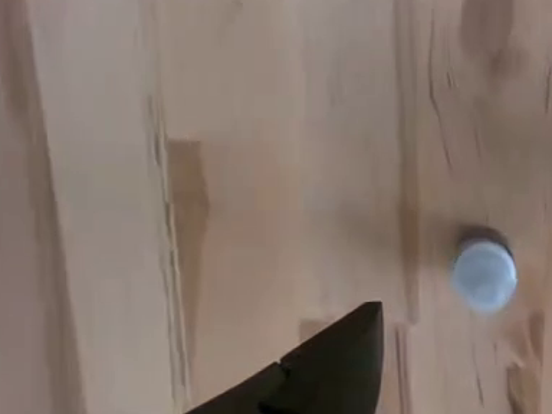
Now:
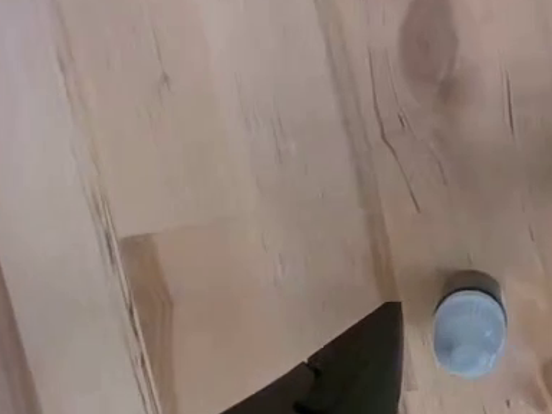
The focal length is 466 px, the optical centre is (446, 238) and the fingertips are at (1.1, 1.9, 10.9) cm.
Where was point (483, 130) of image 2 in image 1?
[521, 104]
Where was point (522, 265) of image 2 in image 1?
[532, 230]
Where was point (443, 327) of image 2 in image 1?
[468, 266]
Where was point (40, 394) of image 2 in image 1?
[69, 274]
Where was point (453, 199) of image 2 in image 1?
[482, 160]
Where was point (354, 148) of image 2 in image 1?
[402, 99]
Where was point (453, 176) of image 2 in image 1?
[485, 140]
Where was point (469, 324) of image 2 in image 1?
[491, 269]
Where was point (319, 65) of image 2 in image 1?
[385, 16]
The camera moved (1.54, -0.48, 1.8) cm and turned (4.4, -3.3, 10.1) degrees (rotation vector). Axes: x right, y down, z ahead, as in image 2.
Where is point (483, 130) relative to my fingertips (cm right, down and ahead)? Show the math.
In image 1: (521, 104)
Lens distortion: small
Corrected for the turn = (521, 104) rotated by (-4.4, 3.3, -10.1) degrees = (526, 128)
Disparity in x = 526 - 483 = 43 px
Pixels from centre = 526 - 446 = 80 px
Depth = (focal length × move right - pixels from centre × move ahead) / disparity = (466 × 1.54 - 80 × 1.8) / 43 = (717.64 - 144) / 43 = 573.64 / 43 = 13.3 cm
Right of the camera = (x - centre x) × depth / focal length = (483 - 446) × 13.3 / 466 = 1.1 cm
Down from the camera = (y - centre y) × depth / focal length = (130 - 238) × 13.3 / 466 = -3.1 cm
Offset = (right, down, depth) - fingertips = (1.1, -3.1, 13.3) - (1.1, 1.9, 10.9) = (0.0, -5.0, 2.4) cm
Is that point where the fingertips would close? no
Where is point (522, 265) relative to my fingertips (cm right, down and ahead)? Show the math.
In image 1: (532, 230)
Lens distortion: small
Corrected for the turn = (532, 230) rotated by (-4.4, 3.3, -10.1) degrees = (560, 248)
Disparity in x = 560 - 522 = 38 px
Pixels from centre = 560 - 446 = 114 px
Depth = (focal length × move right - pixels from centre × move ahead) / disparity = (466 × 1.54 - 114 × 1.8) / 38 = (717.64 - 205.2) / 38 = 512.44 / 38 = 13.5 cm
Right of the camera = (x - centre x) × depth / focal length = (522 - 446) × 13.5 / 466 = 2.2 cm
Down from the camera = (y - centre y) × depth / focal length = (265 - 238) × 13.5 / 466 = 0.8 cm
Offset = (right, down, depth) - fingertips = (2.2, 0.8, 13.5) - (1.1, 1.9, 10.9) = (1.1, -1.1, 2.6) cm
Is that point where the fingertips would close? no
